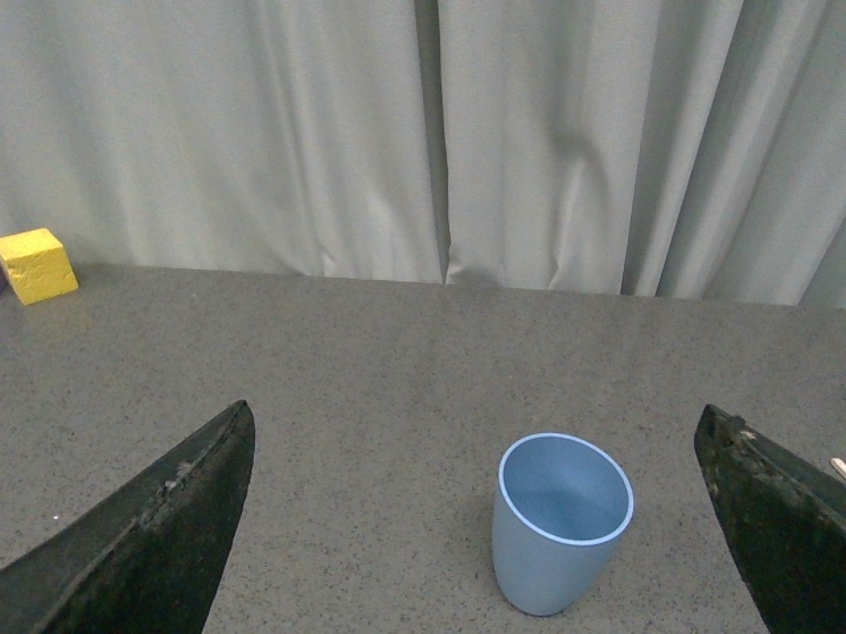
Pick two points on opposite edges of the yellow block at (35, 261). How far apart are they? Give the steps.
True span ≈ 8.4 cm
Opposite edges: (26, 231), (47, 298)
Apparent span = √((47 - 26)² + (298 - 231)²) = 70 px
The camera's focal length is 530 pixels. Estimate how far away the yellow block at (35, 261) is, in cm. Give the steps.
Distance = focal length · true span / apparent span = 530 · 8.4 / 70 = 63.6 cm
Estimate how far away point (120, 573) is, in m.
0.062
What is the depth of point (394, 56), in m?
0.542
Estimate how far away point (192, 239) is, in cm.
68.0
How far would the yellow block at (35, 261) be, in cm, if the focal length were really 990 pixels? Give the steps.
Distance = focal length · true span / apparent span = 990 · 8.4 / 70 = 118.8 cm
